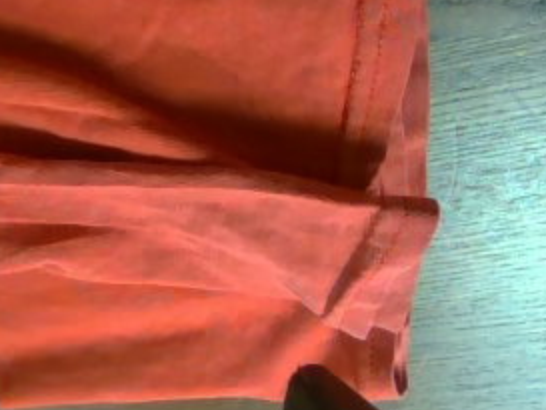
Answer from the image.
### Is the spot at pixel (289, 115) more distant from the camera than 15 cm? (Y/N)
Y

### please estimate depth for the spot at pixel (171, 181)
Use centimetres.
Approximately 18.6 cm.

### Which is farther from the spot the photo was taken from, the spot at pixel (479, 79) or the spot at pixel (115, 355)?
I'd go with the spot at pixel (115, 355).

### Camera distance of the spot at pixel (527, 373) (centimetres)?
Around 27.0 cm.

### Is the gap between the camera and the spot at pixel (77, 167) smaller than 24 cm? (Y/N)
Y

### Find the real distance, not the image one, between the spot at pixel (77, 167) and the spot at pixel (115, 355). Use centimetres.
Around 9.5 cm.

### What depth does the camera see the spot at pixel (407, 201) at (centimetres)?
Approximately 19.2 cm.

